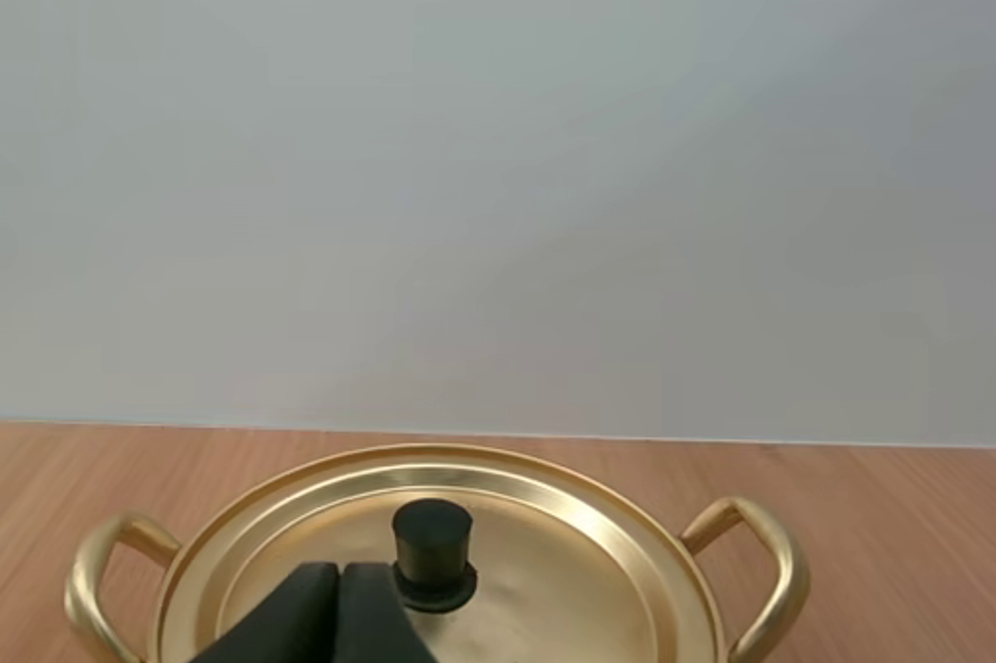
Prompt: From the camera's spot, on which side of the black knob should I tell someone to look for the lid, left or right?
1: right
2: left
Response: 1

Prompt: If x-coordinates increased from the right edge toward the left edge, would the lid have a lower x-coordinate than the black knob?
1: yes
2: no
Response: 1

